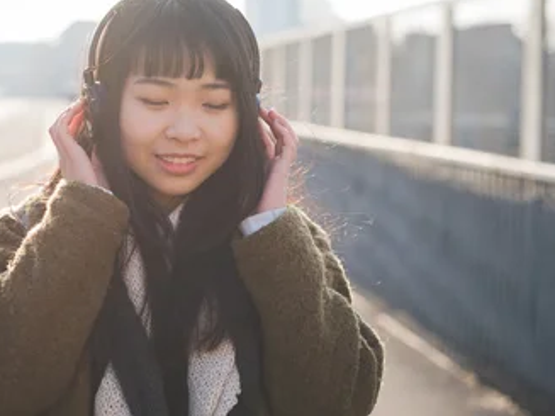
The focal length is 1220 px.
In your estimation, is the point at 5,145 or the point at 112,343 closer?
the point at 112,343

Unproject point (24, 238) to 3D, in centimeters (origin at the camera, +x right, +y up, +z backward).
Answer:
(-46, -6, -221)

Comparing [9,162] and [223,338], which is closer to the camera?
[223,338]

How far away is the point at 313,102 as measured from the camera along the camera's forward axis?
13.6m

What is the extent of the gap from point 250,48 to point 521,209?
436 centimetres

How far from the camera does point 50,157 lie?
2852 centimetres

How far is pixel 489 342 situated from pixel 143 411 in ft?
16.3

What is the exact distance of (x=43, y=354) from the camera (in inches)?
81.4

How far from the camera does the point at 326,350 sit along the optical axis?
219cm

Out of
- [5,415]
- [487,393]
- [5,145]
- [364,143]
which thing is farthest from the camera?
[5,145]

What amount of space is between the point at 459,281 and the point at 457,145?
1.02 metres

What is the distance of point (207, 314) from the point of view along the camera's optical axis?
2193mm

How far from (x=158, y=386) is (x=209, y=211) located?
14.2 inches

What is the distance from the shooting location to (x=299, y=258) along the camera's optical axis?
7.20ft

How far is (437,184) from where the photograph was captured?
8189 mm

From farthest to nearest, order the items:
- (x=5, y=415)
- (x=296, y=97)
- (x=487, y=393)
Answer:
(x=296, y=97), (x=487, y=393), (x=5, y=415)

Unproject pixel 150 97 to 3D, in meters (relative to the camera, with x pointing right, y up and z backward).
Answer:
(-0.23, 0.20, -2.18)

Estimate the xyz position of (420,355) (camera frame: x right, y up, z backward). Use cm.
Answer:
(86, -89, -745)

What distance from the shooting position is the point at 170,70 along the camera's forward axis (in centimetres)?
216

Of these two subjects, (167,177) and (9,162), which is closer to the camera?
(167,177)

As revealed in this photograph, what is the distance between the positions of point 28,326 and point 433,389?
4.72m

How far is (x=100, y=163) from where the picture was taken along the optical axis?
2.24 metres

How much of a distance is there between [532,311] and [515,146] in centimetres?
101
